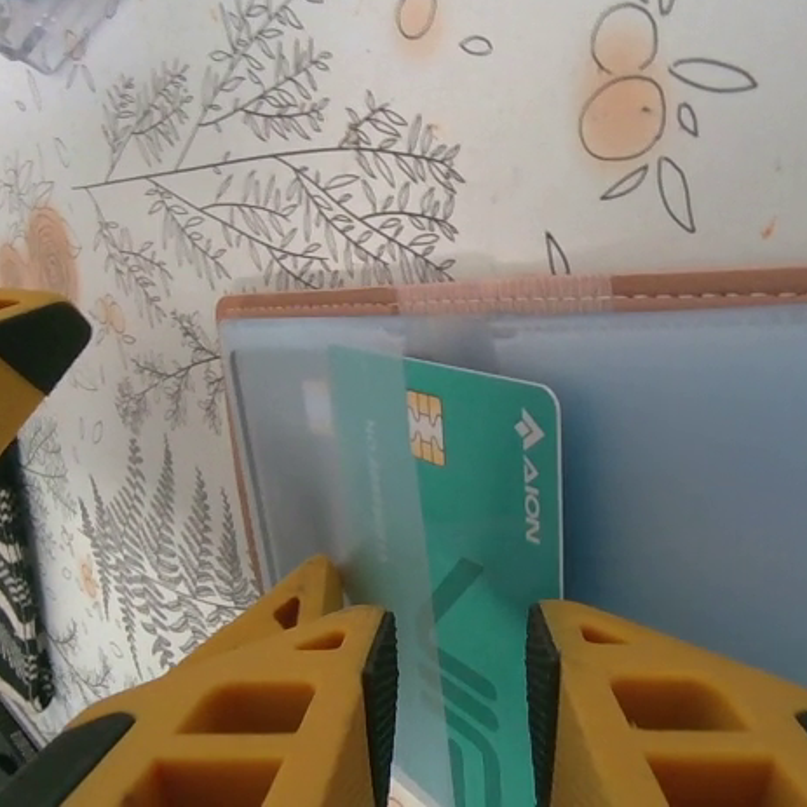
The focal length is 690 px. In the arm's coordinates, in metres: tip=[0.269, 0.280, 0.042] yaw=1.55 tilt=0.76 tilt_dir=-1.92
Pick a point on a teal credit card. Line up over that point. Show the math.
Teal credit card: pixel (450, 450)
Where the gripper would land: (517, 601)
Offset right in the picture ≈ -0.013 m
Offset up in the picture ≈ 0.021 m
Picture right, in the arm's axes = (cos(yaw), sin(yaw)) = (cos(1.55), sin(1.55)) = (0.021, 1.000)
Picture up, in the arm's axes = (-sin(yaw), cos(yaw)) = (-1.000, 0.021)
Move = offset right × picture right + offset up × picture up = -0.013 × (0.021, 1.000) + 0.021 × (-1.000, 0.021) = (-0.021, -0.013) m
Target = tip + move = (0.269, 0.280) + (-0.021, -0.013) = (0.248, 0.267) m
Distance to move = √((-0.021)² + (-0.013)²) = 0.025 m
Lined up to begin with (within 0.02 m)? 0.025 ≥ 0.02, so no
